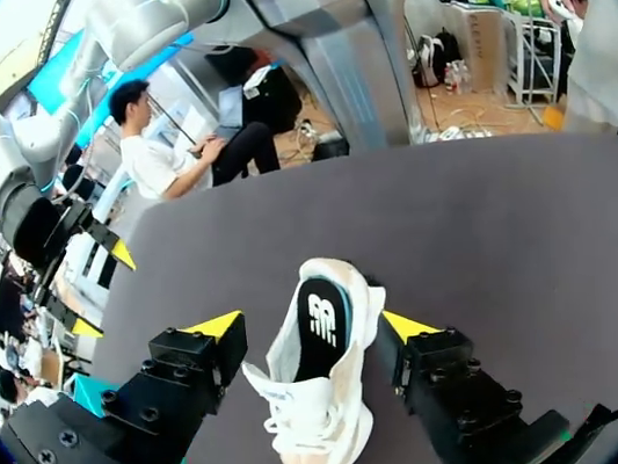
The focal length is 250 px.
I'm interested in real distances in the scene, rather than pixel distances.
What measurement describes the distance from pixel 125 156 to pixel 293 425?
48.26 inches

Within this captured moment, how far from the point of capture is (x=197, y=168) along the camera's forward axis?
43.10 inches

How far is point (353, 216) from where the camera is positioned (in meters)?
0.397

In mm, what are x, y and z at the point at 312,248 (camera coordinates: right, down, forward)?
(6, 27, 400)

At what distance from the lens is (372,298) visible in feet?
0.975

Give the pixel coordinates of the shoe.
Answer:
[311, 408]

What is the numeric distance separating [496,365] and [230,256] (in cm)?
48.7

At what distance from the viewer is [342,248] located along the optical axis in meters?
0.375

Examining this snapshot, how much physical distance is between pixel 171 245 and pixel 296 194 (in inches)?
15.88

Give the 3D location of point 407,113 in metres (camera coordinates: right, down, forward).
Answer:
(0.330, -0.395, 0.704)

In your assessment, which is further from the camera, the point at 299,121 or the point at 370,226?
the point at 299,121

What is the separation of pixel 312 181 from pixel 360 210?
0.436 ft

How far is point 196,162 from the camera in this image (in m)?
1.163

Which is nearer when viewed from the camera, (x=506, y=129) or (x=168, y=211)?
(x=168, y=211)

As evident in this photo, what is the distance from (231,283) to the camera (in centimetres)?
44.0

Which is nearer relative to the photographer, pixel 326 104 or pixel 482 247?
pixel 482 247

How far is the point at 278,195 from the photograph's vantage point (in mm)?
508

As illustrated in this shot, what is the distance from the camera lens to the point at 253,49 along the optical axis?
5.854ft
